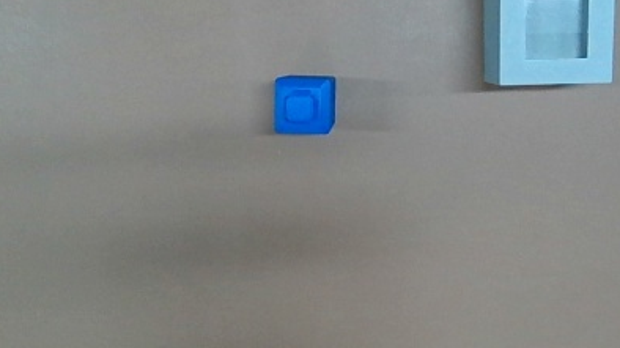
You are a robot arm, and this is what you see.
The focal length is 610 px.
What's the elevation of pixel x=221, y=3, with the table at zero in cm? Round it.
about 0 cm
